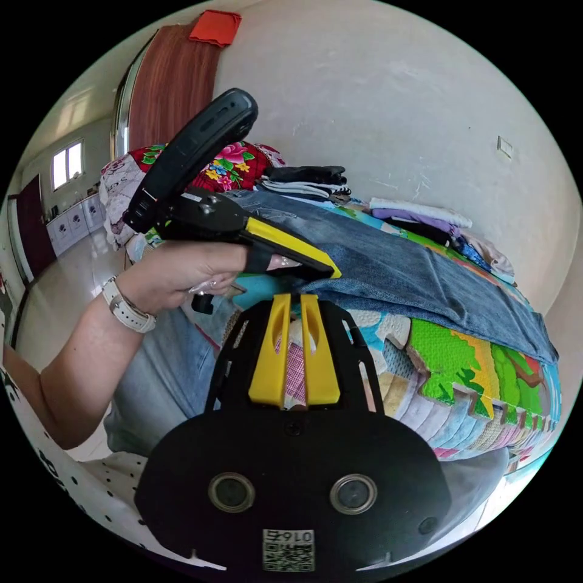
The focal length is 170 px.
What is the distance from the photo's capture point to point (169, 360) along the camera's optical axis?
0.925 feet

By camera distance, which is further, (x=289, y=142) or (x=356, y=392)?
(x=289, y=142)

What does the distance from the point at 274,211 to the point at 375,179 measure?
893 millimetres

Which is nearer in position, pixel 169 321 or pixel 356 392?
pixel 356 392

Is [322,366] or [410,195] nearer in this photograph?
[322,366]

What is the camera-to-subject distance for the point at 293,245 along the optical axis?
0.14 metres

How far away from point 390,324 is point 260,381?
0.20 m

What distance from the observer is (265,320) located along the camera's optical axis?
0.303 ft

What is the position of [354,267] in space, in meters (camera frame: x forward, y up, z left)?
(0.264, 0.048, -0.097)

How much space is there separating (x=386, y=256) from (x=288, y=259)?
0.29 meters

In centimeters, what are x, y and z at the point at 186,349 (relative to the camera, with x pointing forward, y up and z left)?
(34.1, -12.2, 25.2)

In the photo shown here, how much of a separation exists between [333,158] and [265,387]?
4.250ft

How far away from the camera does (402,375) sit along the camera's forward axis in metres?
0.17

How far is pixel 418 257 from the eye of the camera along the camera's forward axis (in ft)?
1.12

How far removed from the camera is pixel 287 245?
132 millimetres

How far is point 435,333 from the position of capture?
0.612ft

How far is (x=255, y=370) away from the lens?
0.07 m

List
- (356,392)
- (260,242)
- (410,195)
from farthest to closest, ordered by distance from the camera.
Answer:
1. (410,195)
2. (260,242)
3. (356,392)

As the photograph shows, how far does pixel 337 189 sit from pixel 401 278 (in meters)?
0.66

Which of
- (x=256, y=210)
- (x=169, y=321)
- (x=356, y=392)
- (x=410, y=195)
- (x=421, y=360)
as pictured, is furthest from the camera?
(x=410, y=195)

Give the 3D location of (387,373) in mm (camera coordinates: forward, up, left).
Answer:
(176, -93, -112)

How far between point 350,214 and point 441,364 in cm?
70.2

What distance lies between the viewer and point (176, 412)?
237mm
